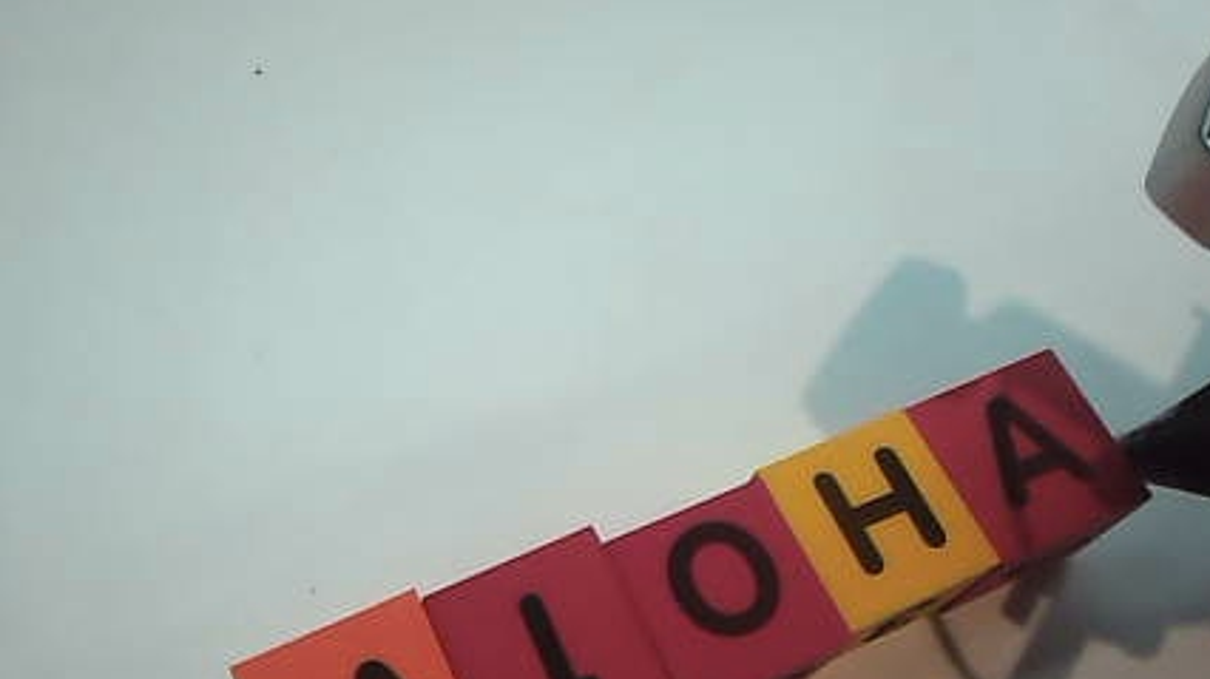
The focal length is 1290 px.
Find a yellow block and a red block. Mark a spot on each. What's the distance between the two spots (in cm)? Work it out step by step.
Yellow block: pixel (887, 529), depth ≈ 36.3 cm
Red block: pixel (552, 657), depth ≈ 33.6 cm
Offset in the image plane ≈ 10.0 cm
Depth offset = 36.3 - 33.6 = 2.7 cm
Distance = √(offset in the image plane² + depth offset²) = √(10.0² + 2.7²) = 10.4 cm
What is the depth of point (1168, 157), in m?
0.313
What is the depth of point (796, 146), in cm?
49.2
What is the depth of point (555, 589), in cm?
34.5
